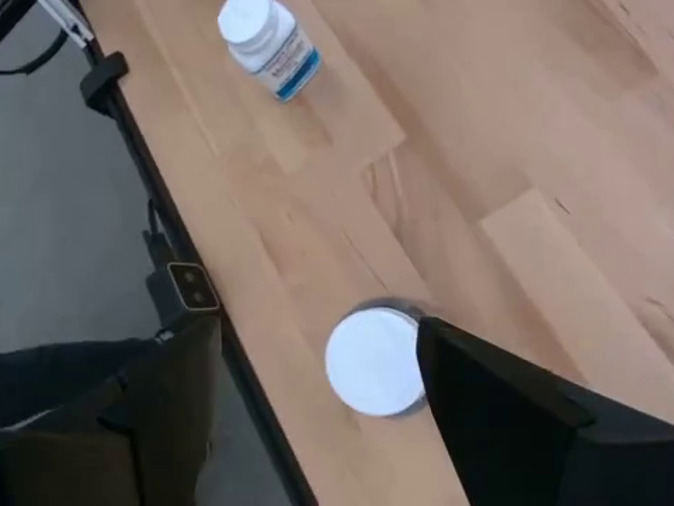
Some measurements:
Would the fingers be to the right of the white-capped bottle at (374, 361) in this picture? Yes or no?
no
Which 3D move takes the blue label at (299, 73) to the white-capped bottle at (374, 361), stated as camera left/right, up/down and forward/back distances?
right by 2.9 centimetres, then down by 19.2 centimetres, then back by 14.2 centimetres
